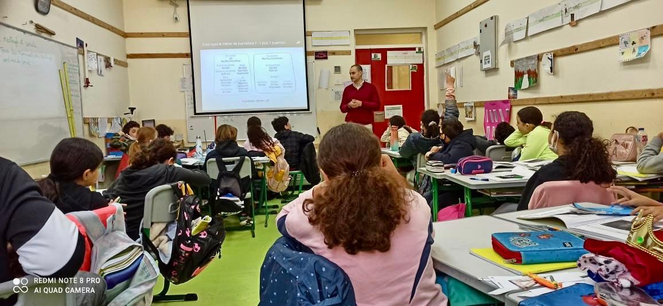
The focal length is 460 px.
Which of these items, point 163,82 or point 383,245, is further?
point 163,82

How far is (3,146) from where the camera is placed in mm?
3859

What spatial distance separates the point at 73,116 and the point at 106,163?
781mm

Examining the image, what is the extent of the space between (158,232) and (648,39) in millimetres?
3515

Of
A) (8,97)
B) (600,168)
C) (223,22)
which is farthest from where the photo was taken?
(223,22)

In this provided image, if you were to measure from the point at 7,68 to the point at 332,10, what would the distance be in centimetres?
445

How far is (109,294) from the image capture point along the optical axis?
1.51 metres

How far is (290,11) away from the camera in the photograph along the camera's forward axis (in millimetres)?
6902

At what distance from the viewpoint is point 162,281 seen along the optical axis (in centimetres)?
325

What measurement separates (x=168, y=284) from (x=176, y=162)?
6.52ft

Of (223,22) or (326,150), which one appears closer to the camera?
(326,150)

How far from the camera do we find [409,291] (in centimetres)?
120

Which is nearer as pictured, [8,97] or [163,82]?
[8,97]

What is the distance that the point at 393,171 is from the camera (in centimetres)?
147

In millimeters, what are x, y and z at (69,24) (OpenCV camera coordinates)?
(-2890, -1415, 5062)

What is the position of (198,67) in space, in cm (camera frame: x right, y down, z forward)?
(-199, -128, 683)

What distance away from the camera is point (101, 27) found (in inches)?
233

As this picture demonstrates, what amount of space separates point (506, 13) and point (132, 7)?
17.1ft

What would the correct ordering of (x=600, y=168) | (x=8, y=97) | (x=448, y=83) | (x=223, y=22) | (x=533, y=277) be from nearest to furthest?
1. (x=533, y=277)
2. (x=600, y=168)
3. (x=8, y=97)
4. (x=448, y=83)
5. (x=223, y=22)

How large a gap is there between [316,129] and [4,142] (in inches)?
162

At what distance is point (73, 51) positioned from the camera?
509 cm

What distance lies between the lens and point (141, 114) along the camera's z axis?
6926 mm

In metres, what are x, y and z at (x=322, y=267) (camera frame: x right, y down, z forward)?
(-0.02, 0.26, 1.03)
